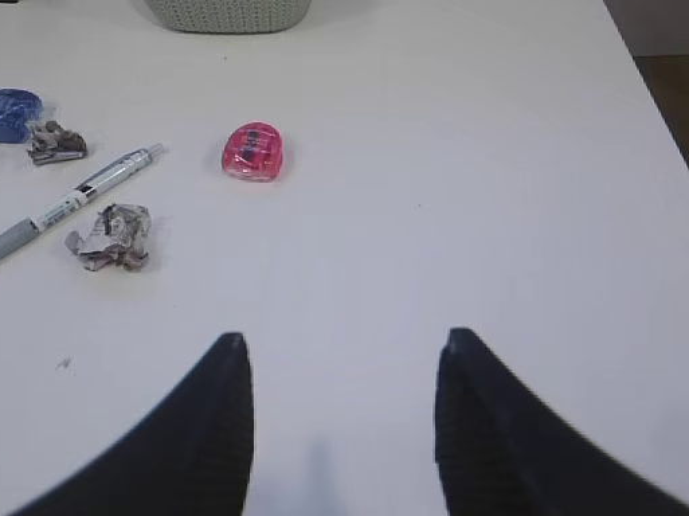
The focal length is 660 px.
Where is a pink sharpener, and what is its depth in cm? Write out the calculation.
Position in the image: (254, 152)
Opposite edges: (222, 152), (282, 152)
Size in pixels = 282 - 222 = 60 px
True size ≈ 3.9 cm
Distance from the camera = focal length × true size / size in pixels = 660 × 3.9 / 60 = 42.9 cm
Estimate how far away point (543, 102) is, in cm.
48.5
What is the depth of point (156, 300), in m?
0.376
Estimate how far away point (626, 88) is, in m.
0.497
